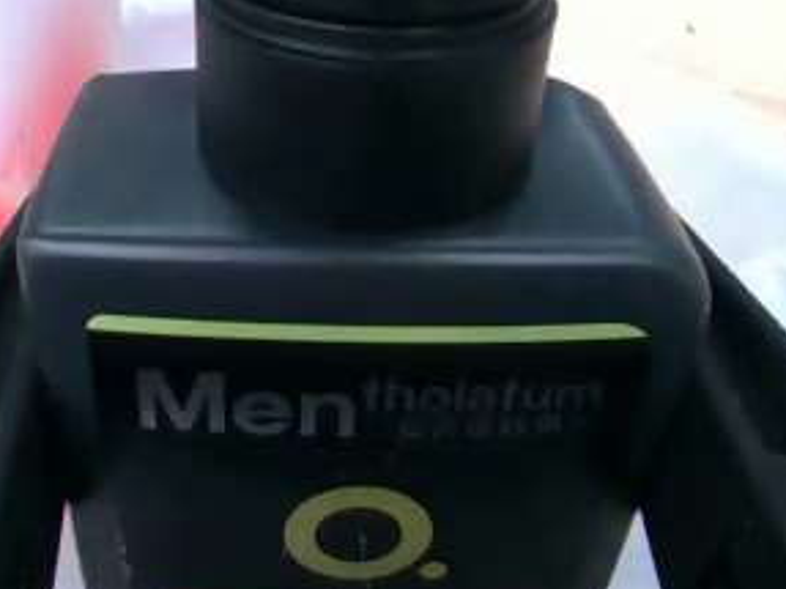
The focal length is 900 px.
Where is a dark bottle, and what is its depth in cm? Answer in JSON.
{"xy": [368, 294], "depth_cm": 8.2}
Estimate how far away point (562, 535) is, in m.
0.097
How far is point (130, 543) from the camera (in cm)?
9.9
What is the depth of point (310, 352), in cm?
8.4
